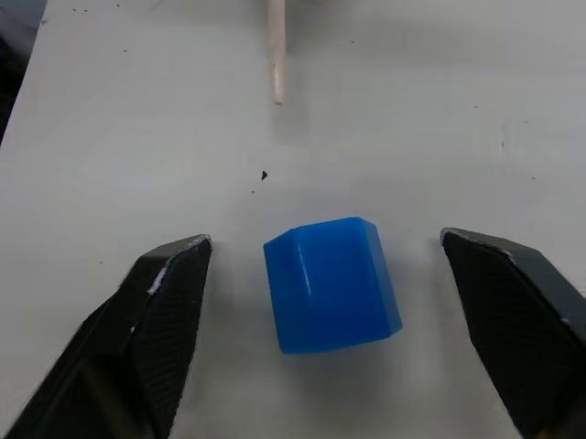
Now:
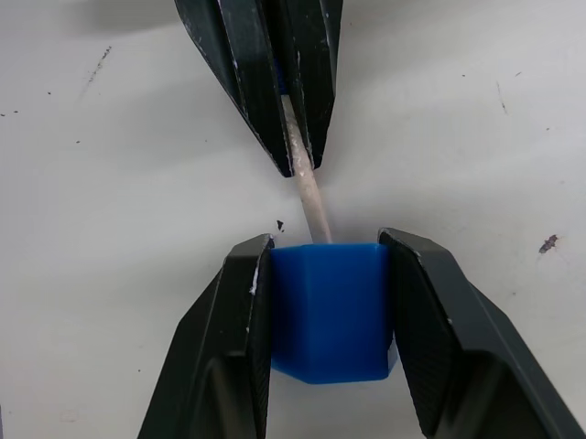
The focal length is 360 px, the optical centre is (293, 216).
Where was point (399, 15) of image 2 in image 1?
[444, 28]
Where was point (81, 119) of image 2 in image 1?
[141, 26]
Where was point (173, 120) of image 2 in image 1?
[214, 49]
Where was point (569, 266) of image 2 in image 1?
hidden
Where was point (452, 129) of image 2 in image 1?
[455, 137]
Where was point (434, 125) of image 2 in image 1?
[440, 128]
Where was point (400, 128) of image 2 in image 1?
[408, 120]
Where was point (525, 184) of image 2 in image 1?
[505, 206]
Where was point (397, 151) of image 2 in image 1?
[398, 138]
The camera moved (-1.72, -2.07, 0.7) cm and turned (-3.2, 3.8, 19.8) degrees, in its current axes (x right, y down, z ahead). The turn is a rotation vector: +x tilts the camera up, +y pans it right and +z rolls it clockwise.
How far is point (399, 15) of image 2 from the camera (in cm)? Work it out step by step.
Same point in image 1: (444, 28)
Lens distortion: small
Corrected for the turn = (444, 28) rotated by (3.2, -3.8, -19.8) degrees = (345, -31)
Shift in x = 345 - 399 = -54 px
Pixels from centre = 345 - 293 = 52 px
Depth = (focal length * move right - pixels from centre * move ahead) / shift = (360 * (-1.72) - 52 * 0.7) / (-54) = (-619.2 - 36.4) / (-54) = -655.6 / (-54) = 12.1 cm
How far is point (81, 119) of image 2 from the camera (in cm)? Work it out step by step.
Same point in image 1: (141, 26)
Lens distortion: small
Corrected for the turn = (141, 26) rotated by (3.2, -3.8, -19.8) degrees = (44, 64)
Shift in y = 64 - 119 = -55 px
Pixels from centre = 64 - 216 = -152 px
Depth = (focal length * move down - pixels from centre * move ahead) / shift = (360 * (-2.07) - (-152) * 0.7) / (-55) = (-745.2 - (-106.4)) / (-55) = -638.8 / (-55) = 11.6 cm
